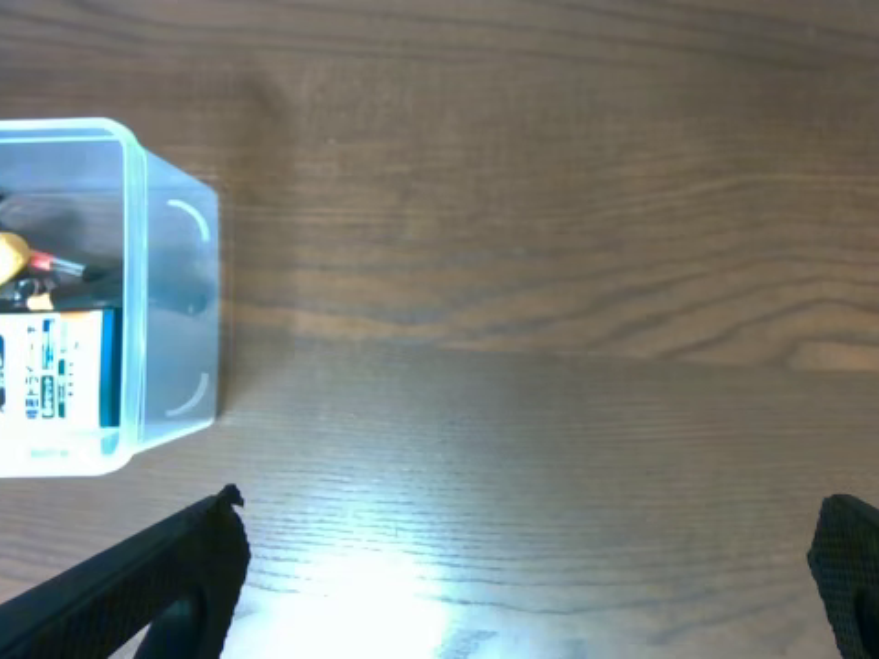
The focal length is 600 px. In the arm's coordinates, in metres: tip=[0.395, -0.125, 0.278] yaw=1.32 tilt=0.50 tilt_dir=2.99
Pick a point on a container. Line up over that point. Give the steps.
Container: pixel (99, 204)
Where the gripper would land: (549, 412)
Offset right in the picture: about -0.308 m
Offset up in the picture: about 0.138 m
Picture right, in the arm's axes = (cos(yaw), sin(yaw)) = (cos(1.32), sin(1.32)) = (0.248, 0.969)
Picture up, in the arm's axes = (-sin(yaw), cos(yaw)) = (-0.969, 0.248)
Move = offset right * picture right + offset up * picture up = -0.308 * (0.248, 0.969) + 0.138 * (-0.969, 0.248) = (-0.210, -0.264) m
New position = tip + move = (0.395, -0.125) + (-0.210, -0.264) = (0.185, -0.389) m
Length of the move = sqrt((-0.210)^2 + (-0.264)^2) = 0.337 m
Lined up to begin with (within 0.02 m)? 0.337 >= 0.02, so no
